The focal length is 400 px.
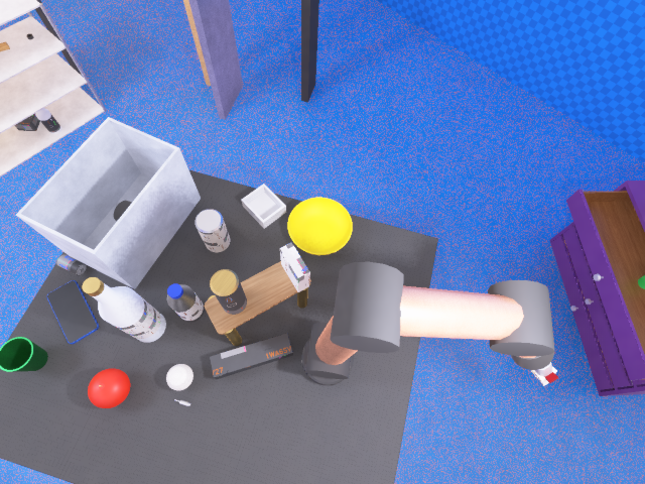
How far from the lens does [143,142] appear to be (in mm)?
976

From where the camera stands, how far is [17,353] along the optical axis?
35.39 inches

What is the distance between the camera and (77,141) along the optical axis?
2.273 m

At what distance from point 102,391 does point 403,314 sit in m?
0.677

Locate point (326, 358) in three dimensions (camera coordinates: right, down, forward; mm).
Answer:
(7, 224, 773)

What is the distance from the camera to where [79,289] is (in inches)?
39.05

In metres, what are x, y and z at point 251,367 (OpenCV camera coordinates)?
(-0.164, 0.289, 0.927)

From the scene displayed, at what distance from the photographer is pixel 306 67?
2.241 meters

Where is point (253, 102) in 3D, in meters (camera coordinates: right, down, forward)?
(-0.423, -0.855, 2.461)

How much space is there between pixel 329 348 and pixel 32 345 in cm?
65.7

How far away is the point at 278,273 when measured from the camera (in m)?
0.896

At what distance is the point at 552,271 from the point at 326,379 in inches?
65.50

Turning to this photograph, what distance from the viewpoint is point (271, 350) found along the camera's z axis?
924 mm

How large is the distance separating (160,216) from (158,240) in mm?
73

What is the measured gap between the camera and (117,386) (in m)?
0.848

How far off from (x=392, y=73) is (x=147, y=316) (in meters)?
2.326

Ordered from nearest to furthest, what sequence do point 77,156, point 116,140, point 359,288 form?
point 359,288 → point 77,156 → point 116,140

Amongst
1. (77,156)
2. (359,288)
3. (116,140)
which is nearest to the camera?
(359,288)

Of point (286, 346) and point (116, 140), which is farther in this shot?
point (116, 140)

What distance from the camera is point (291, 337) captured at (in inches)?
38.40

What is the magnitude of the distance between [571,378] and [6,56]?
3.065 m
